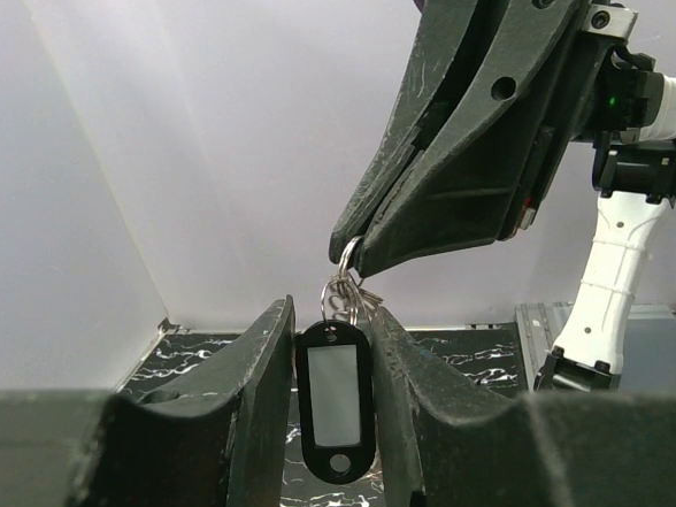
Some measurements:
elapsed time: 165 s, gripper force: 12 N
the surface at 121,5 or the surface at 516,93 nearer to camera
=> surface at 516,93
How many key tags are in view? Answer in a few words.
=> just one
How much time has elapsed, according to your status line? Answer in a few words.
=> 165 s
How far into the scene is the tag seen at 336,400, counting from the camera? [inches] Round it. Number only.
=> 5
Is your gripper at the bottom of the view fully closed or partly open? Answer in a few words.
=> partly open
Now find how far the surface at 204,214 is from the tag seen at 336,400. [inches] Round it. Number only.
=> 31
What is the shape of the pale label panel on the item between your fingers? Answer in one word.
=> rectangular
